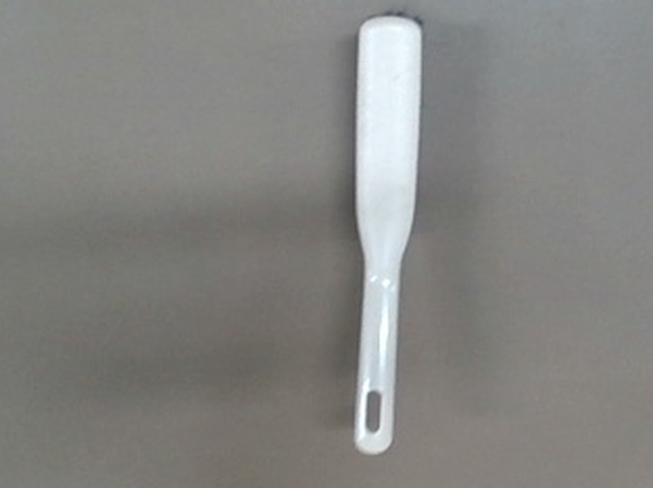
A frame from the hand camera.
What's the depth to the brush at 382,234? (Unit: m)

Roughly 0.546 m

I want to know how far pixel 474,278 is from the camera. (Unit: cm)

Roughly 58.1 cm

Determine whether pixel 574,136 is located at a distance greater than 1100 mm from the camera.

No

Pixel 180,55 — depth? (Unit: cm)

Roughly 56.8 cm

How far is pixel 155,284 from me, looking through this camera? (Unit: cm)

Roughly 61.2 cm

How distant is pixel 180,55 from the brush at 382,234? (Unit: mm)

Roughly 183 mm

